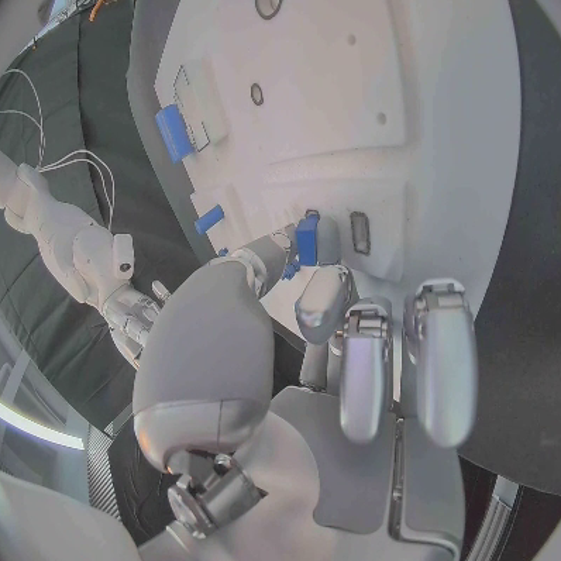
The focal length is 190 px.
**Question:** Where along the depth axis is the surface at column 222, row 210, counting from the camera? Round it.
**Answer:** approximately 0.23m

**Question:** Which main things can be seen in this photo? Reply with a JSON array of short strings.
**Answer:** ["grey robot hand", "white robot arm", "white panel", "blue pieces", "white cables", "dark fabric"]

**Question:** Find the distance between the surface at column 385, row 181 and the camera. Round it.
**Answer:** approximately 0.08m

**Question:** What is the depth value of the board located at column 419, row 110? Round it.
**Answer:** approximately 0.05m

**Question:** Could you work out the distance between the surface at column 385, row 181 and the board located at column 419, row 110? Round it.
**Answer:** approximately 0.03m

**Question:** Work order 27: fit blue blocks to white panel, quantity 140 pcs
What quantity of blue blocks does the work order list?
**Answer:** The work order lists 140 pcs.

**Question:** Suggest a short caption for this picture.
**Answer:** Robot hand working at a white panel

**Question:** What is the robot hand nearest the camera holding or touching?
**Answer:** It is gripping a small blue block between its fingers.

